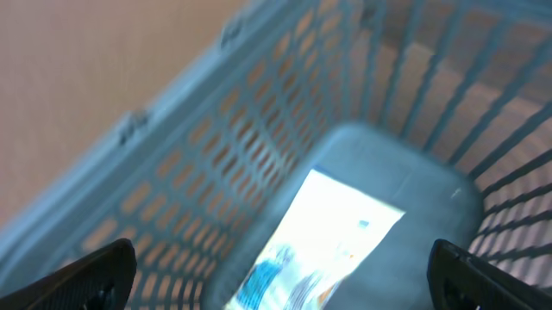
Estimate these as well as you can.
How deep is the basket at (385,91) relative to the fingertips, in the gripper's pointing direction? Answer in centimetres. Digits only.
26.6

Is the basket at (385,91) to the gripper's left or to its right?
right

